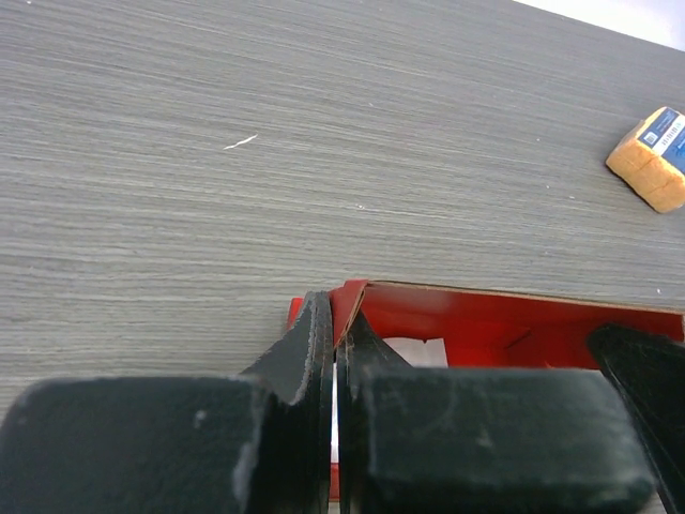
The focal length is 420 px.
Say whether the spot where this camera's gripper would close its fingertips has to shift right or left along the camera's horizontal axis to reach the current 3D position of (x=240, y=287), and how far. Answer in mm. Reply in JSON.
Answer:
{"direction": "left", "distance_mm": 48}

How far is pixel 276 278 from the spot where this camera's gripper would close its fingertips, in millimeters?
76

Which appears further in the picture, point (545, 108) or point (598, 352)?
point (545, 108)

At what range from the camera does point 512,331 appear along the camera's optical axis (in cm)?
20.6

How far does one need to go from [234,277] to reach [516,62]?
38.2 cm

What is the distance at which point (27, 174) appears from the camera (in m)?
0.209

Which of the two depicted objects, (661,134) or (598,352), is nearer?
(598,352)

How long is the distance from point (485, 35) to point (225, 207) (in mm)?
366

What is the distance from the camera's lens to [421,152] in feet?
1.006

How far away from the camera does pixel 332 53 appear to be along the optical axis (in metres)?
0.343

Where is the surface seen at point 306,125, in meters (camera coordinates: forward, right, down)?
(0.287, -0.025, -0.091)

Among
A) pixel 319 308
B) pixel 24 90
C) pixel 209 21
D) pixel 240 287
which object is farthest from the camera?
pixel 209 21

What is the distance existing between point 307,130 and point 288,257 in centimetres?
10.5

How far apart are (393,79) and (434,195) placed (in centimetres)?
12.4

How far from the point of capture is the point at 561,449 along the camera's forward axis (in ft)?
0.102

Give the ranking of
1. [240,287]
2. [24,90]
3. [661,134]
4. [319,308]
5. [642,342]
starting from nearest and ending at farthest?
[319,308] < [642,342] < [240,287] < [24,90] < [661,134]

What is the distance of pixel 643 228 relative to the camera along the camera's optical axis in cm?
33.6

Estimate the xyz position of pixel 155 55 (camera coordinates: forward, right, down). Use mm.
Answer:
(283, -127, -139)

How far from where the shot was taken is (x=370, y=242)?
0.249 m

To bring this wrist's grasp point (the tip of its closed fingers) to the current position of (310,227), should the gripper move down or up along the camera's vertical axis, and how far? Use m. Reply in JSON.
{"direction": "up", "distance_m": 0.036}

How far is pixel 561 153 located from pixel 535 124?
0.036m

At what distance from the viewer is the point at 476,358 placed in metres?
0.220

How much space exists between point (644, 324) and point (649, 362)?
0.014 meters

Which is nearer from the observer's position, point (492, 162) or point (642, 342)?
point (642, 342)

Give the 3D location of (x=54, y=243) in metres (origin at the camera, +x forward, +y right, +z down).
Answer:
(0.195, -0.135, -0.007)

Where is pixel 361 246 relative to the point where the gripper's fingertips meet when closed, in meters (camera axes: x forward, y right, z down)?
(0.096, 0.014, -0.025)

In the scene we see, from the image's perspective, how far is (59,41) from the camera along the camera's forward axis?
26.4 centimetres
